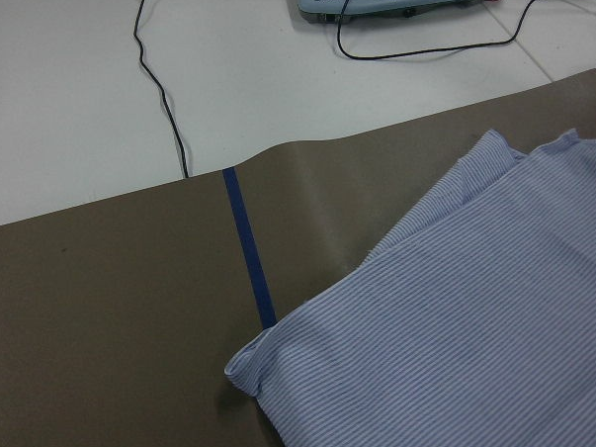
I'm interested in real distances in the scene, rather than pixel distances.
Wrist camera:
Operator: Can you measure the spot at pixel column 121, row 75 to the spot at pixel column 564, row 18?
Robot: about 60.9 cm
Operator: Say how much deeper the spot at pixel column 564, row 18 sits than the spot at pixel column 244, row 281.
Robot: about 30.4 cm
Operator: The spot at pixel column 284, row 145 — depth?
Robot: about 38.7 cm
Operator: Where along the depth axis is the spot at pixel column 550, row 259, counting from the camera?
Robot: about 32.0 cm
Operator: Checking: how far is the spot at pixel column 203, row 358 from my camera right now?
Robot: about 29.7 cm
